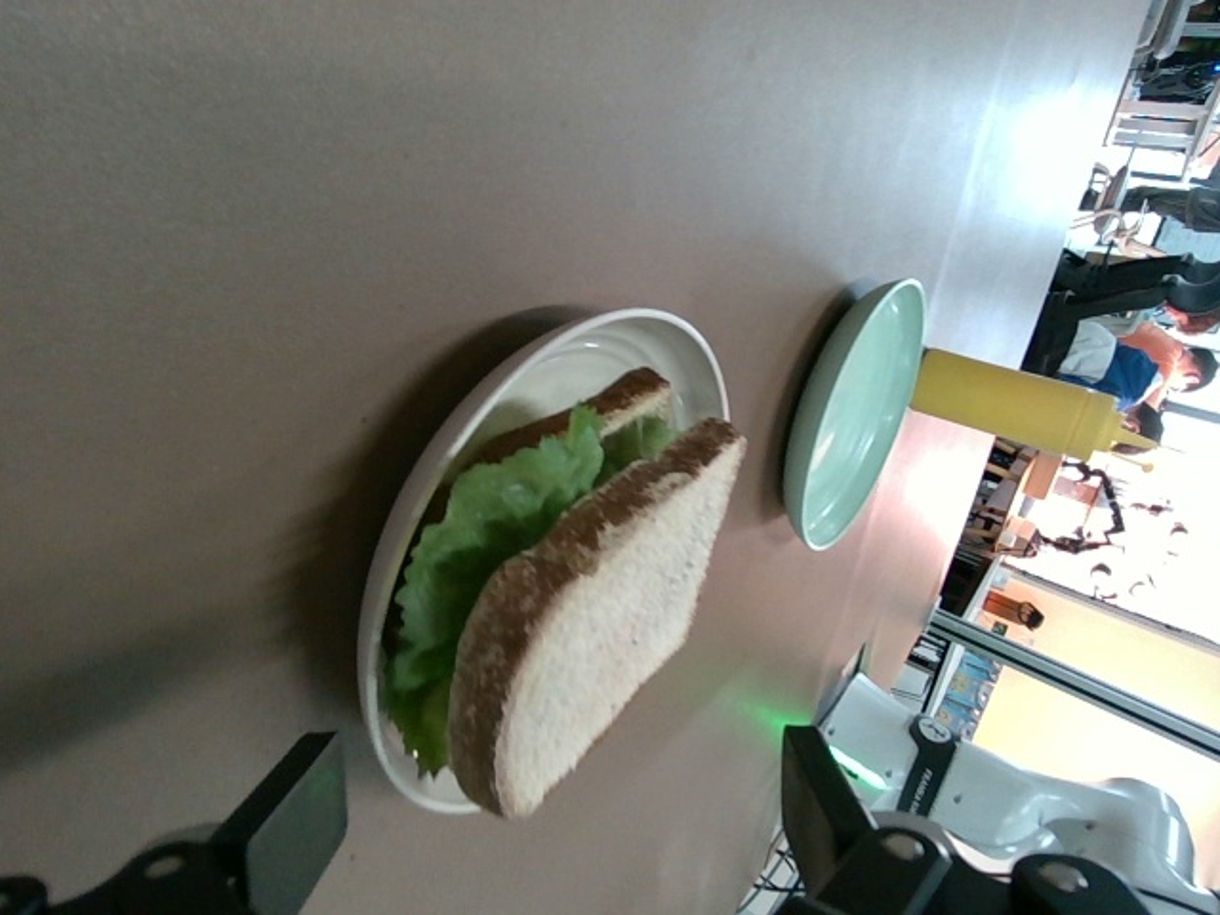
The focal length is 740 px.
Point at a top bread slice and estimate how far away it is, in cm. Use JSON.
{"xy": [582, 614], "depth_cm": 19.8}
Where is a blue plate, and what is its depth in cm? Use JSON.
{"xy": [853, 405], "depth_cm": 55.3}
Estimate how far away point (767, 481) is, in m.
0.48
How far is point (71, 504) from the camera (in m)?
0.15
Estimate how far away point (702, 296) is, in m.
0.34
